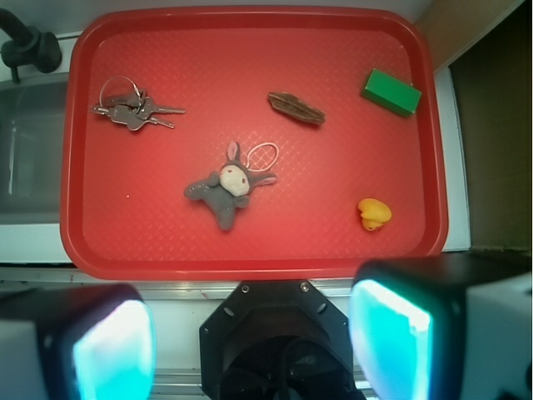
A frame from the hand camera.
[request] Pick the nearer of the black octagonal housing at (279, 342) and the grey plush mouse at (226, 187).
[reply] Closer: the black octagonal housing
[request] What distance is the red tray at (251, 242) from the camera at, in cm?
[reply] The red tray at (251, 242) sits about 23 cm away.
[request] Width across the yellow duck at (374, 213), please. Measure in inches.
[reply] Looks like 1 in.
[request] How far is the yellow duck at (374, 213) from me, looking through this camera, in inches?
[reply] Somewhere near 9 in.
